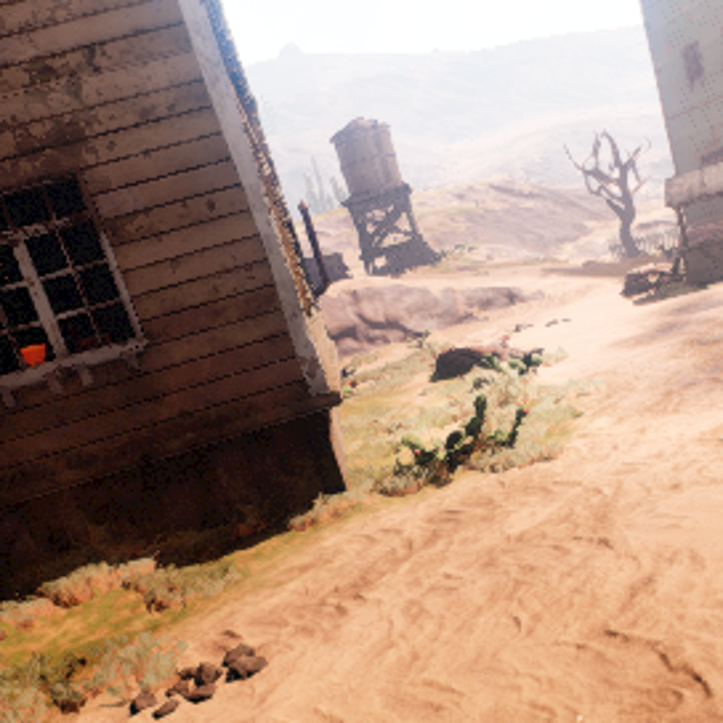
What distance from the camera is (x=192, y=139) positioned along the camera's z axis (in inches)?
304

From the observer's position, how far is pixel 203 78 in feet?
25.2

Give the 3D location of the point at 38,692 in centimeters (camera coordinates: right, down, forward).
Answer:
(-188, 199, 516)

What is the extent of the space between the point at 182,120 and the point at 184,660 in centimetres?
455

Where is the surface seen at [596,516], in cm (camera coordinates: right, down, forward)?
(152, 101, 524)

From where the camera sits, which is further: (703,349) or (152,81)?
(703,349)

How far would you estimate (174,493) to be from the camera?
7.99 metres

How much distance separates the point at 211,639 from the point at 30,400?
11.0 ft

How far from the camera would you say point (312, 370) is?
308 inches

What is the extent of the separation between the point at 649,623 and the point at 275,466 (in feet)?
16.0

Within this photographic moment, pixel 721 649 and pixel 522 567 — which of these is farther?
pixel 522 567

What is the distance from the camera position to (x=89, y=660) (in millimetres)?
5674

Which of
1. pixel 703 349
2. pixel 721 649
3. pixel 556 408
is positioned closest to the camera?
pixel 721 649

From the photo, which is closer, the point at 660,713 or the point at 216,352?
the point at 660,713

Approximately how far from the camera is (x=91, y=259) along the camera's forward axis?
7.91m

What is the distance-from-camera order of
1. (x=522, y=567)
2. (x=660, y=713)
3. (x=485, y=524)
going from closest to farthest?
1. (x=660, y=713)
2. (x=522, y=567)
3. (x=485, y=524)

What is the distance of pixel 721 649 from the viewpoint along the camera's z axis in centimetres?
317

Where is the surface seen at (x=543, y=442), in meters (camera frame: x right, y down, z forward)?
(1.72, 0.78, 7.77)

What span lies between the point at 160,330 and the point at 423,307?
60.6 feet

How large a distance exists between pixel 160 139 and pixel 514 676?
5692mm

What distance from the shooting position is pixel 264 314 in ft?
25.7

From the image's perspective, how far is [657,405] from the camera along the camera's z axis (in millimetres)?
7913

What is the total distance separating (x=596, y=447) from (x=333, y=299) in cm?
1986
